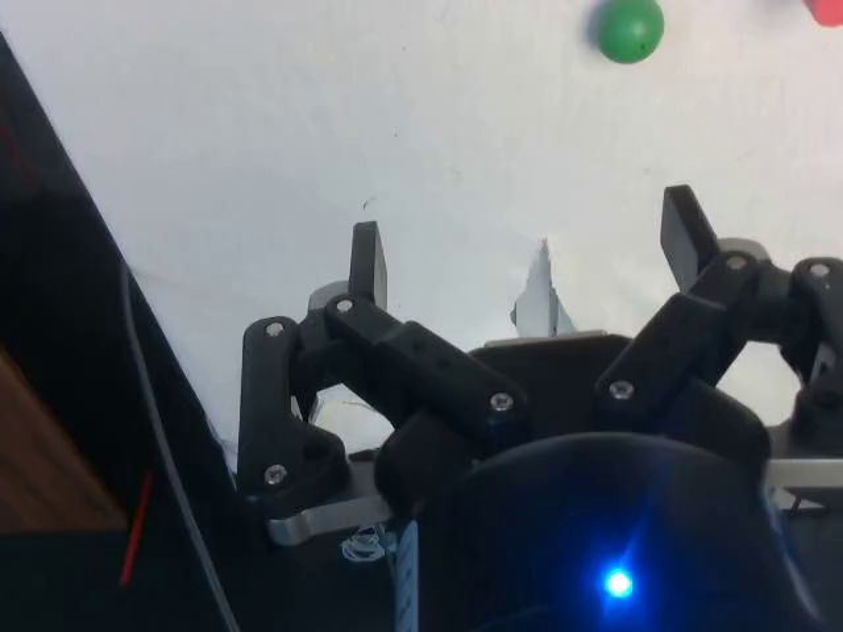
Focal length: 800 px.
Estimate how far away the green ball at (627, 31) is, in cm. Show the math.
True size ≈ 4.0 cm
Opposite edges: (598, 31), (663, 31)
Apparent size = 663 - 598 = 65 px
Depth = focal length * true size / apparent size = 800 * 4.0 / 65 = 49.2 cm
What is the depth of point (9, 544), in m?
1.13
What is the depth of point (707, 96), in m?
0.58
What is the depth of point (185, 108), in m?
0.60
